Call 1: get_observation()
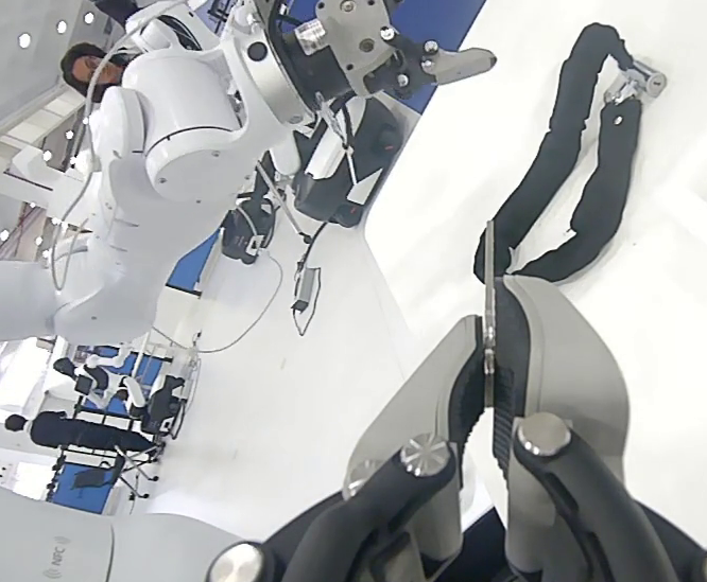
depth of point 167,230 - 49 cm
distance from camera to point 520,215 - 47 cm
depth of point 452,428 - 9 cm
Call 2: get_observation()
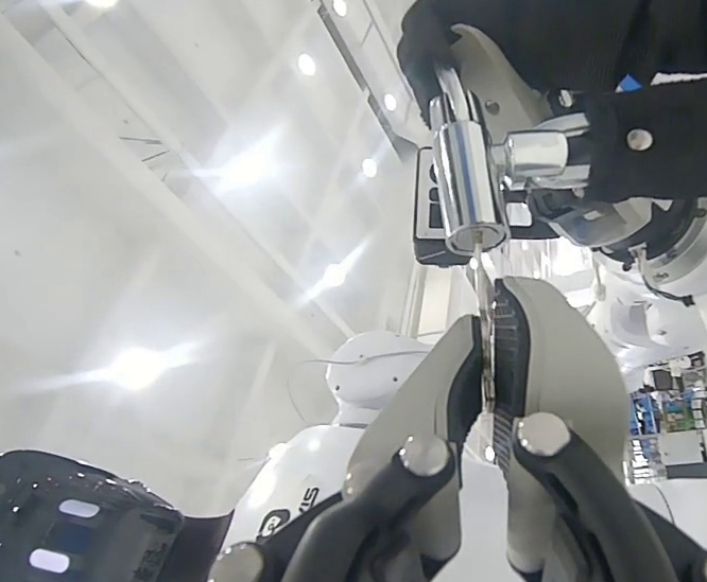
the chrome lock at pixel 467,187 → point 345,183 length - 508 cm
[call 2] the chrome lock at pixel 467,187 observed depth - 12 cm
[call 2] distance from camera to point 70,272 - 335 cm
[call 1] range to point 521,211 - 47 cm
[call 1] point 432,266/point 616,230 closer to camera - point 616,230
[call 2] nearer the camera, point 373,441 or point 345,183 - point 373,441
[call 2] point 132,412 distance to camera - 351 cm
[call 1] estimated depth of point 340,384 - 253 cm
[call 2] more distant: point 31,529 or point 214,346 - point 214,346
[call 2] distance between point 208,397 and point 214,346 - 38 cm
